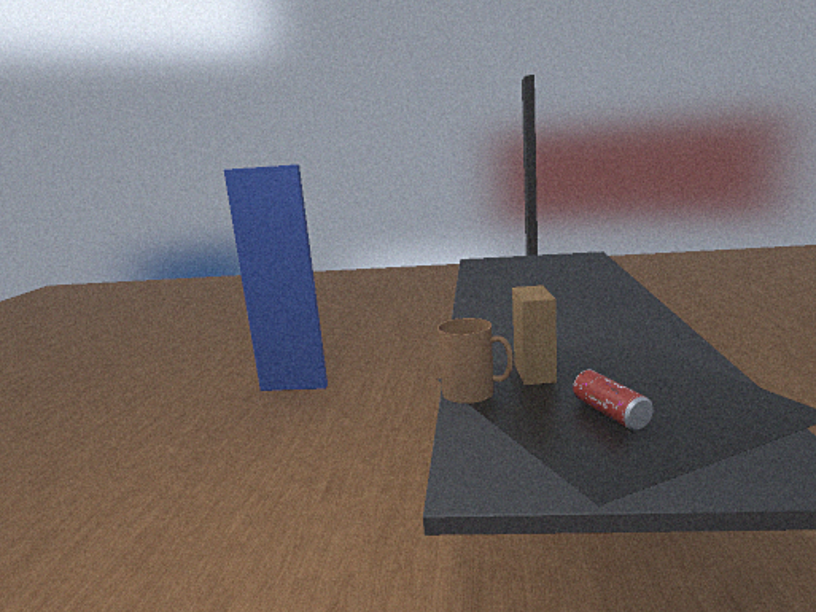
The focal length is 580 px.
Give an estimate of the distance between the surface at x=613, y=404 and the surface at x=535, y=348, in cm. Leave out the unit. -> 20
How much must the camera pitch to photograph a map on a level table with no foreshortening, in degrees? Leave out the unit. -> 75
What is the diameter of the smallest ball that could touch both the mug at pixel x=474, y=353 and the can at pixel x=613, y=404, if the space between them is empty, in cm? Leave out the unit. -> 11
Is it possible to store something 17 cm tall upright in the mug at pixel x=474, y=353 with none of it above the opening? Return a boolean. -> false
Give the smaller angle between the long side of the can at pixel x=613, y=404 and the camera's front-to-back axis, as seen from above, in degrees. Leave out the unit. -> 19
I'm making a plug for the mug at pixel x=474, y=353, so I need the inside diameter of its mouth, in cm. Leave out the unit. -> 9
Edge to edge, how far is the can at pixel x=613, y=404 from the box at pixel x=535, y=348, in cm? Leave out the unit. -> 8
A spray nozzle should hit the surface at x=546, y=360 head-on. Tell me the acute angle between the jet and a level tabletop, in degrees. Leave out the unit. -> 0
